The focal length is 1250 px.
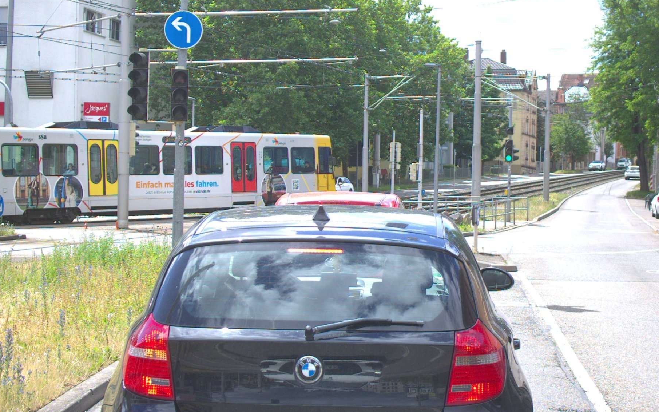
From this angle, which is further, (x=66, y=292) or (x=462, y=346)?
(x=66, y=292)

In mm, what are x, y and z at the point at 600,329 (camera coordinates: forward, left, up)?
(13774, -2989, -1351)

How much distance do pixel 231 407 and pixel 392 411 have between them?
1.88ft

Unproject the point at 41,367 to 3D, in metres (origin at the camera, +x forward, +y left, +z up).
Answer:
(8.88, 2.05, -1.14)

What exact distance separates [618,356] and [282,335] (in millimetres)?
7608

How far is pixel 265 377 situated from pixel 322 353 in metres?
0.22

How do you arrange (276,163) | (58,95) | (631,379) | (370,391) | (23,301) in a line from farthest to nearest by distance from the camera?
(58,95)
(276,163)
(23,301)
(631,379)
(370,391)

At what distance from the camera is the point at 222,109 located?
76.4 meters

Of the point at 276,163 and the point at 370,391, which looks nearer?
the point at 370,391

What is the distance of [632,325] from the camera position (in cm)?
1413

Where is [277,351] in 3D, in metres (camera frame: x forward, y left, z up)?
(4.38, 0.18, -0.51)

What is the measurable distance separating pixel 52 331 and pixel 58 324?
14cm

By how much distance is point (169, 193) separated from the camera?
156ft

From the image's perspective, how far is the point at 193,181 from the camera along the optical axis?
159 feet

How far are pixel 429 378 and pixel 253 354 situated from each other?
696 millimetres

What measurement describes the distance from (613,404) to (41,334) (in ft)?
15.9

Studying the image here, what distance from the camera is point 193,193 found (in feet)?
159

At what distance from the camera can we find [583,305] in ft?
53.2

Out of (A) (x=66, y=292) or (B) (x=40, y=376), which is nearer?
(B) (x=40, y=376)

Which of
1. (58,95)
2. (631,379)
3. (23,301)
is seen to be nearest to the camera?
(631,379)

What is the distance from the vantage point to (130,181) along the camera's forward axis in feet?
132

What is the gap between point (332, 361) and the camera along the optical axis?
4368 millimetres

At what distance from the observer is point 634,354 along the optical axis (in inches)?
460
